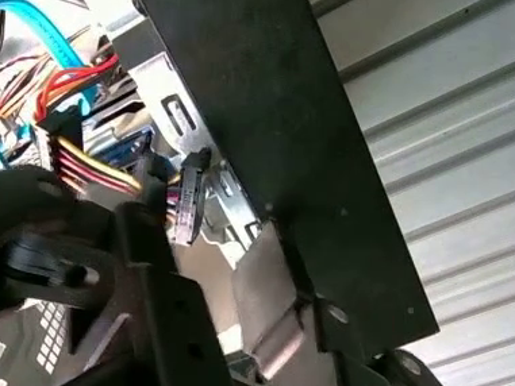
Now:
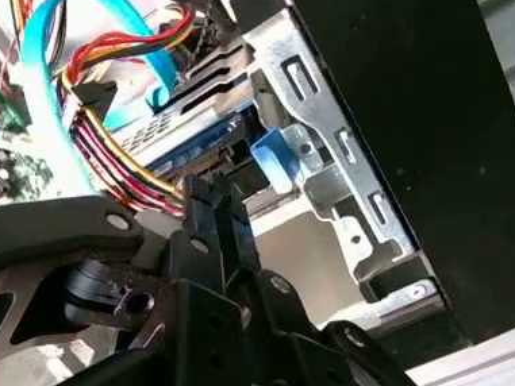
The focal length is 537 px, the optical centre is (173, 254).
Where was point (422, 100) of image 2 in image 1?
[287, 145]
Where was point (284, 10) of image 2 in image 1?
[163, 52]
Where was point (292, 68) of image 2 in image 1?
[172, 105]
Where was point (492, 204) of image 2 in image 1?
[354, 243]
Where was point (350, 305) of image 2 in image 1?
[235, 323]
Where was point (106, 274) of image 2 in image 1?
moved
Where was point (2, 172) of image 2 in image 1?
out of view
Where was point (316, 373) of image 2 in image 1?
on the gripper
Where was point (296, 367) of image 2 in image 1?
on the gripper
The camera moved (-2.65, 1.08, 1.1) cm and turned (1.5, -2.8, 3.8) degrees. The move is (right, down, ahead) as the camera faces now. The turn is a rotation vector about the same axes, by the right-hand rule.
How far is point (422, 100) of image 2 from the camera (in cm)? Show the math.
In image 1: (287, 145)
Lens distortion: small
Corrected for the turn = (287, 145) rotated by (-1.5, 2.8, -3.8) degrees = (307, 150)
Parallax in x = 307 − 422 = -115 px
Pixels from centre = 307 − 173 = 134 px
Depth = (focal length × move right − pixels from centre × move ahead) / parallax = (537 × (-2.65) − 134 × 1.1) / (-115) = (-1423.05 − 147.4) / (-115) = -1570.45 / (-115) = 13.7 cm
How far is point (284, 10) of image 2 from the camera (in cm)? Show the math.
In image 1: (163, 52)
Lens distortion: small
Corrected for the turn = (163, 52) rotated by (-1.5, 2.8, -3.8) degrees = (176, 68)
Parallax in x = 176 − 284 = -108 px
Pixels from centre = 176 − 173 = 3 px
Depth = (focal length × move right − pixels from centre × move ahead) / parallax = (537 × (-2.65) − 3 × 1.1) / (-108) = (-1423.05 − 3.3) / (-108) = -1426.35 / (-108) = 13.2 cm
